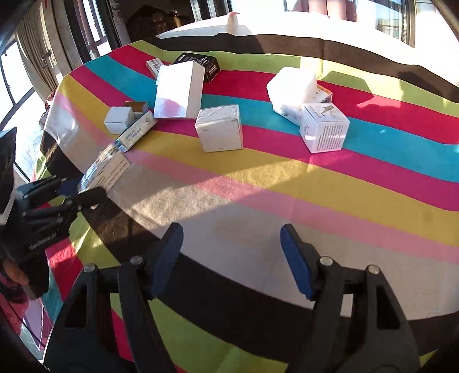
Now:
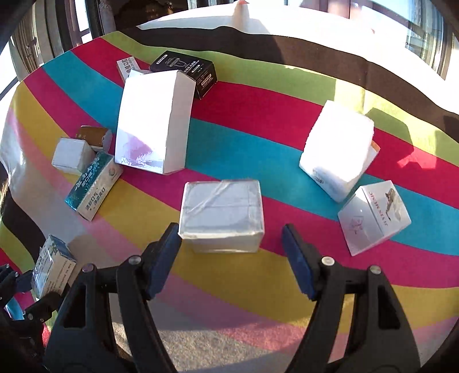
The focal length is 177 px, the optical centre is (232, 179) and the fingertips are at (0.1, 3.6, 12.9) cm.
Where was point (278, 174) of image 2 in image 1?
[259, 116]
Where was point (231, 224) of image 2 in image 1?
[222, 118]
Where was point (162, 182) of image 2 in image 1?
[185, 125]
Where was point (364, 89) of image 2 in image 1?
[322, 60]
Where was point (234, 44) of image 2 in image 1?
[230, 44]
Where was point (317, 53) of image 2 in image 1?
[287, 42]
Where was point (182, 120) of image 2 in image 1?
[197, 88]
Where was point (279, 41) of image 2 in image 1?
[260, 38]
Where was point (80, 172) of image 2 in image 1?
[125, 127]
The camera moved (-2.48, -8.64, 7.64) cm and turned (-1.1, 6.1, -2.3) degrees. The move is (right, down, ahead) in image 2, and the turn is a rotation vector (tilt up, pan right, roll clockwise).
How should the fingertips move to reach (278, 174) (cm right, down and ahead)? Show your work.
In image 1: (259, 116)
Lens distortion: too large to triangulate
Depth ≈ 15.3 cm
Right of the camera = (x - centre x) · depth / focal length = (278 - 232) · 15.3 / 177 = 4.0 cm
Down from the camera = (y - centre y) · depth / focal length = (174 - 179) · 15.3 / 177 = -0.4 cm
Offset = (right, down, depth) - fingertips = (4.0, -0.4, 15.3) - (0.1, 3.6, 12.9) = (3.9, -4.0, 2.4) cm
If I closed now, would that point be between the fingertips? no
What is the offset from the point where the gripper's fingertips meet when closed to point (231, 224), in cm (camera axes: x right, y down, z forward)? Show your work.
In image 1: (222, 118)
Lens distortion: small
Corrected for the turn = (222, 118) rotated by (1.1, -6.1, 2.3) degrees = (205, 113)
Disparity in y = 113 - 224 = -111 px
Pixels from centre = 113 - 179 = -66 px
Depth = (focal length · move down - pixels from centre · move ahead) / disparity = (177 · (-8.64) - (-66) · 7.64) / (-111) = (-1529.28 - (-504.24)) / (-111) = -1025.04 / (-111) = 9.2 cm
Right of the camera = (x - centre x) · depth / focal length = (231 - 232) · 9.2 / 177 = -0.1 cm
Down from the camera = (y - centre y) · depth / focal length = (224 - 179) · 9.2 / 177 = 2.3 cm
Offset = (right, down, depth) - fingertips = (-0.1, 2.3, 9.2) - (0.1, 3.6, 12.9) = (-0.2, -1.3, -3.7) cm
If I closed now, would that point be between the fingertips? no
